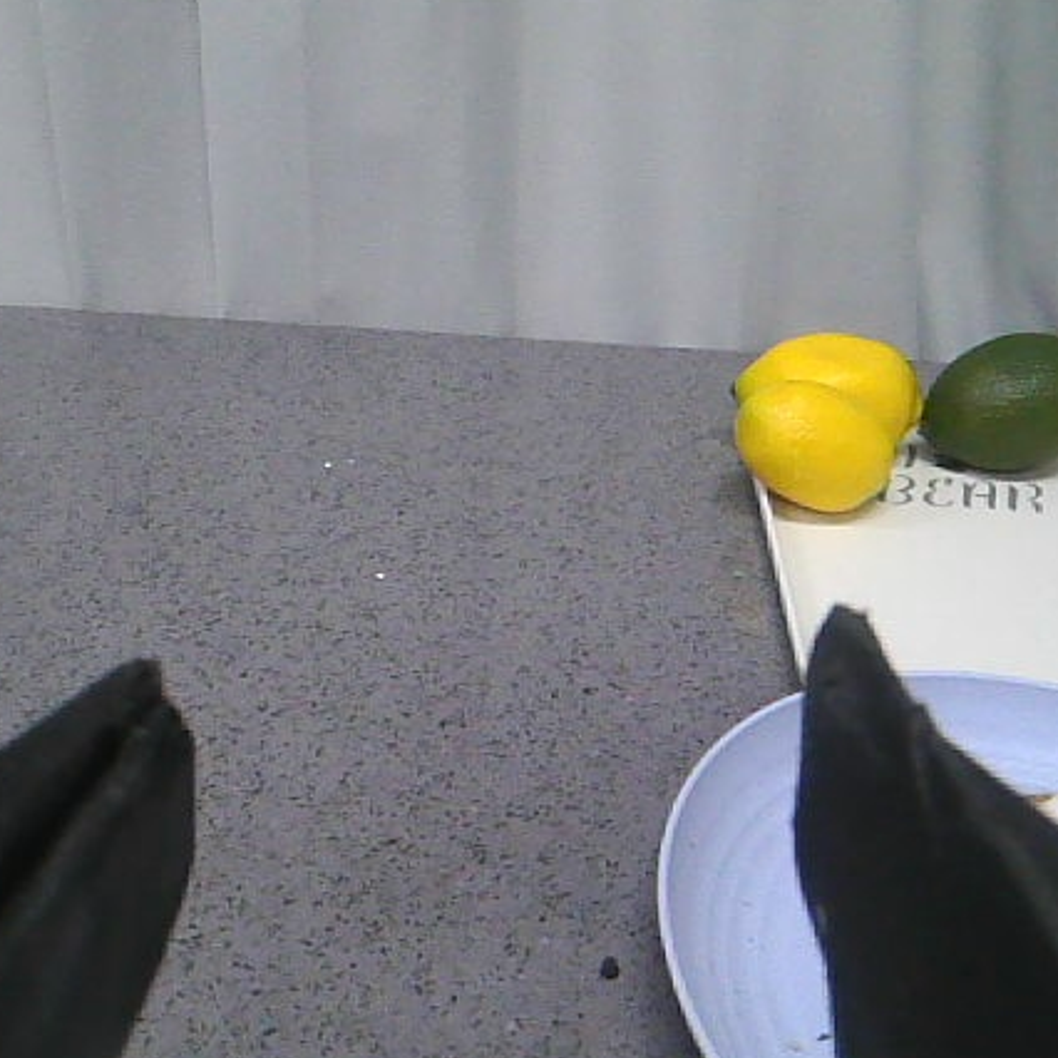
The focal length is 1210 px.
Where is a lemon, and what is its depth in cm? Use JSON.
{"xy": [813, 445], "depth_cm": 54.4}
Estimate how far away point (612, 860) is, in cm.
38.2
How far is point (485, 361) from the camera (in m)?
0.729
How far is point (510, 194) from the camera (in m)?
0.724
